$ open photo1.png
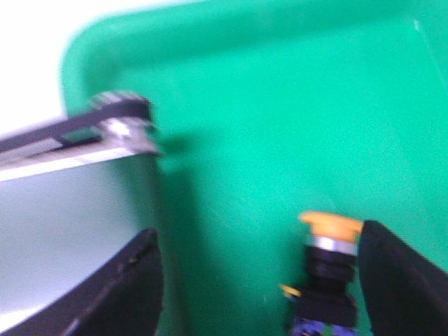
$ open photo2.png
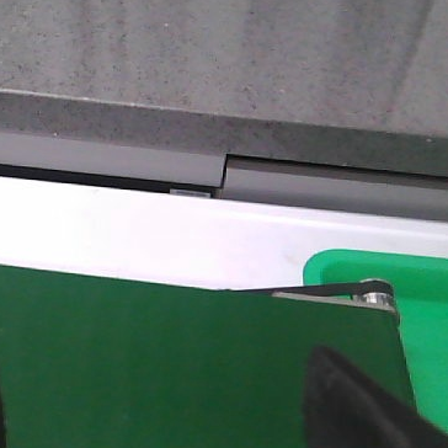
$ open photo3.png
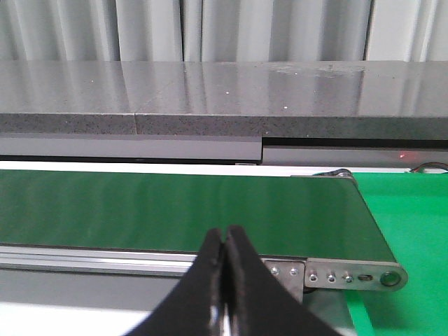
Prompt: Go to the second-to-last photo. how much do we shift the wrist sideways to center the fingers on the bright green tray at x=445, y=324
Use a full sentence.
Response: The sideways correction needed to align the end effector with the bright green tray at x=445, y=324 is 22.3 cm right.

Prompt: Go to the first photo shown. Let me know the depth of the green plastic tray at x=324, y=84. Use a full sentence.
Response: From where the picture was taken, the green plastic tray at x=324, y=84 is about 26.8 cm away.

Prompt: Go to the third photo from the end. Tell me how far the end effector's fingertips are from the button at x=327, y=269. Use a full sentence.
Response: Measured from the fingertips, the button at x=327, y=269 is 9.7 cm away.

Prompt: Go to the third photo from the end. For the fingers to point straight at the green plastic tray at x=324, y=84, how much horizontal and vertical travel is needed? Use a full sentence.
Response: The horizontal and vertical correction to target the green plastic tray at x=324, y=84 is 4.1 cm right and 1.7 cm up.

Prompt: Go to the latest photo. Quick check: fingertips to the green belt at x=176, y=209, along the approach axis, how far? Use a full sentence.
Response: The fingertips would draw level with the green belt at x=176, y=209 after a forward move of 22.7 cm.

